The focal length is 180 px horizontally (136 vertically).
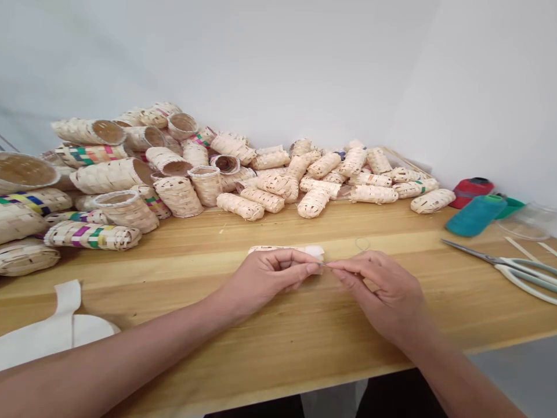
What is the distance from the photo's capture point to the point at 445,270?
27.3cm

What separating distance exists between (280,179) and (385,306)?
1.060 ft

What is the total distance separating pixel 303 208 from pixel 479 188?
0.40 meters

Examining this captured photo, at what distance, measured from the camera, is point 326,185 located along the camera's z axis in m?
0.47

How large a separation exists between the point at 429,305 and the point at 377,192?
309 millimetres

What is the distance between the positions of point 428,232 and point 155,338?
462 mm

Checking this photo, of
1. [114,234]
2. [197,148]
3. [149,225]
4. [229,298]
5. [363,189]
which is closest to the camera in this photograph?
[229,298]

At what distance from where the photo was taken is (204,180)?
1.350 ft

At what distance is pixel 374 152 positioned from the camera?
21.74 inches

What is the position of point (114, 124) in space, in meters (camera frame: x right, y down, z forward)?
(-0.333, -0.227, 0.404)

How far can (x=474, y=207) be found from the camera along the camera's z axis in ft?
1.00

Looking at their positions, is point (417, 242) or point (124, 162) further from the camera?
point (124, 162)

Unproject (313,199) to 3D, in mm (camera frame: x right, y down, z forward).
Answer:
(80, -29, 409)

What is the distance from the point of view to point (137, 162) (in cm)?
42.6

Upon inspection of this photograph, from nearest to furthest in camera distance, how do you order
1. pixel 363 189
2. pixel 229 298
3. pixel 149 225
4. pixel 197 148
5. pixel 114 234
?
1. pixel 229 298
2. pixel 114 234
3. pixel 149 225
4. pixel 363 189
5. pixel 197 148

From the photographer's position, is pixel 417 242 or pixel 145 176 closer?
pixel 417 242

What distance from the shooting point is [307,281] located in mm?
265

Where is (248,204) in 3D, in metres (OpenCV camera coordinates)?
(-0.063, -0.014, 0.395)

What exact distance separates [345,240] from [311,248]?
0.11m

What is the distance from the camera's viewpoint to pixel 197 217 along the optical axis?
440mm

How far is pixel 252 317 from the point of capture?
22.8 centimetres

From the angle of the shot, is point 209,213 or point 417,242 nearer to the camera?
point 417,242

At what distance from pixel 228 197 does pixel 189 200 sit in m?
0.08
